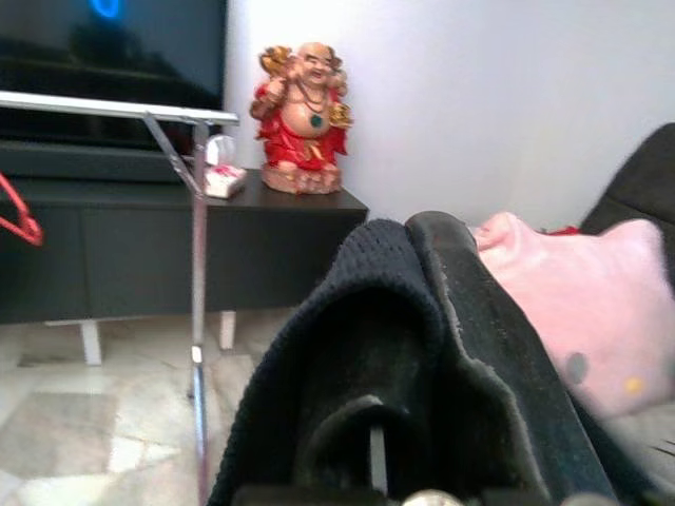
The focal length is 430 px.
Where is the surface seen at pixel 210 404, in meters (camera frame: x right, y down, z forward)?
(-0.332, 0.413, 1.109)

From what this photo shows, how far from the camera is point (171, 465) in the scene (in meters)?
0.943

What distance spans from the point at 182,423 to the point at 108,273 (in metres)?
0.406

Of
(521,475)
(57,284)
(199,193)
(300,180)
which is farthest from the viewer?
(300,180)

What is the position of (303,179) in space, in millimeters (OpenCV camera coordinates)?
(-100, -189, 1224)

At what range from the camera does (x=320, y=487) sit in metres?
0.064

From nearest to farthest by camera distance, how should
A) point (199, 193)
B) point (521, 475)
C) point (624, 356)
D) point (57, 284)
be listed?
point (521, 475) → point (624, 356) → point (199, 193) → point (57, 284)

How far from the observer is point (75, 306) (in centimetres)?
101.0

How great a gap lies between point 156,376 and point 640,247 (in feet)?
3.800

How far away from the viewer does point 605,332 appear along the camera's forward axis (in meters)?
0.606

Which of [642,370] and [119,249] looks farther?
[119,249]

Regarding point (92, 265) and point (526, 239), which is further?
point (92, 265)

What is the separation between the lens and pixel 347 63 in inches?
51.89

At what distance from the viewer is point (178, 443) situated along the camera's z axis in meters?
0.994

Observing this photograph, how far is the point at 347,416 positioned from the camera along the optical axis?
69 mm

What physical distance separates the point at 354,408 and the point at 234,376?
1.231 metres

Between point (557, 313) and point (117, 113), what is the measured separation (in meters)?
0.765

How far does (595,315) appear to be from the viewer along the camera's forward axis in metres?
0.611

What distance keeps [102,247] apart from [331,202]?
0.578 meters

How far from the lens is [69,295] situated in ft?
3.263

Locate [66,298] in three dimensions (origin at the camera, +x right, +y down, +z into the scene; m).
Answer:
(-0.634, 0.125, 0.996)

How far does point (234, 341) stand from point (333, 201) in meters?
0.548

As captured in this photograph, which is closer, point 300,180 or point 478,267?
point 478,267
